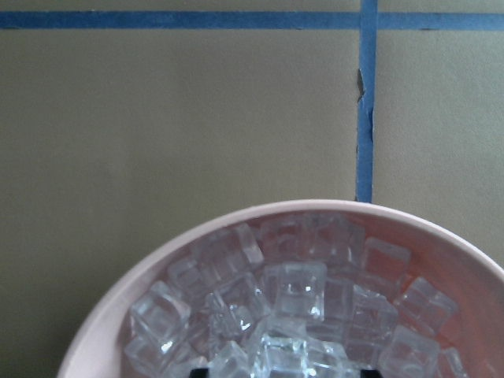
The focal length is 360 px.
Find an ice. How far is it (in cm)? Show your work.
Position in the image: (424, 307)
Edges: (406, 290), (444, 324)
Size in the image = sqrt((444 - 406)^2 + (324 - 290)^2) = 51 px
Physical size: about 2.4 cm
Depth = focal length * physical size / size in the image = 360 * 2.4 / 51 = 16.9 cm
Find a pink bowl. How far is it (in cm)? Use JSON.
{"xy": [457, 268], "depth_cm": 15.4}
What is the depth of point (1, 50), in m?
0.22
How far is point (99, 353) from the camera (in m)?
0.16
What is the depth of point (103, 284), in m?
0.23
